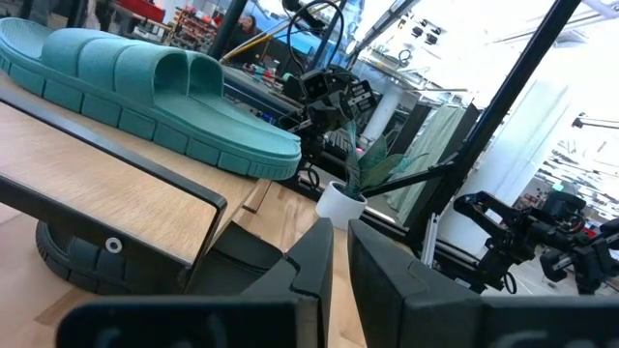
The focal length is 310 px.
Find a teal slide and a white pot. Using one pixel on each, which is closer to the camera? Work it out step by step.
Teal slide: pixel (142, 86), depth ≈ 23.2 cm
White pot: pixel (340, 208), depth ≈ 68.1 cm
Comparison: 23.2 < 68.1
Closer to the camera: teal slide
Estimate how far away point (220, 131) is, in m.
0.265
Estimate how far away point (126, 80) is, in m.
0.229
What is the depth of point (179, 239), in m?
0.152
